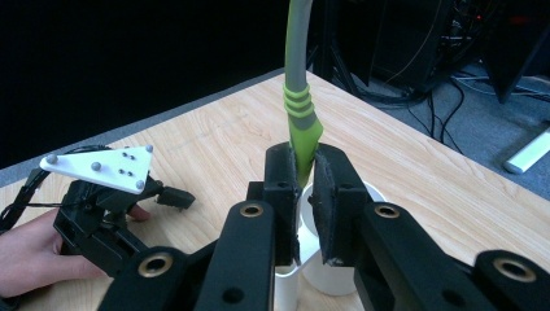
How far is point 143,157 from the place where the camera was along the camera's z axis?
0.262 meters

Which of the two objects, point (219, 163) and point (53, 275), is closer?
point (53, 275)

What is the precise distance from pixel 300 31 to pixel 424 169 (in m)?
0.373

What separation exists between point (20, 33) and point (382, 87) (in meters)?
1.575

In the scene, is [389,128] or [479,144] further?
[479,144]

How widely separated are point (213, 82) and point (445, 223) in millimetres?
890

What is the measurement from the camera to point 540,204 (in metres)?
0.339

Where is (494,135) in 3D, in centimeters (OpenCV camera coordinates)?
(103.3, -9.3, 131.1)

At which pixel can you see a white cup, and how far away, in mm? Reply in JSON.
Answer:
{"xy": [337, 275], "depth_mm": 242}

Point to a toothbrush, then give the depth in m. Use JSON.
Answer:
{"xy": [298, 103], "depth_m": 0.090}

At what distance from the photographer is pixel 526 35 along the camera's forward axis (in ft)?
3.920

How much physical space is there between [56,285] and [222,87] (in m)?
0.862

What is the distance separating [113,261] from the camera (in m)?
0.241

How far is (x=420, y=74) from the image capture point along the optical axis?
1.428m

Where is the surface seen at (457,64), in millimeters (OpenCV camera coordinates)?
(1031, -514, 1579)

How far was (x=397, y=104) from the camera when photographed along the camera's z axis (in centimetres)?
153.0

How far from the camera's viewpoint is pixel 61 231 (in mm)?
243

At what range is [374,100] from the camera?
155.6 centimetres

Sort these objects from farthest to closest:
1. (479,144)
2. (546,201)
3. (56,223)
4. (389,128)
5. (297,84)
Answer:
(479,144) > (389,128) > (546,201) > (56,223) > (297,84)
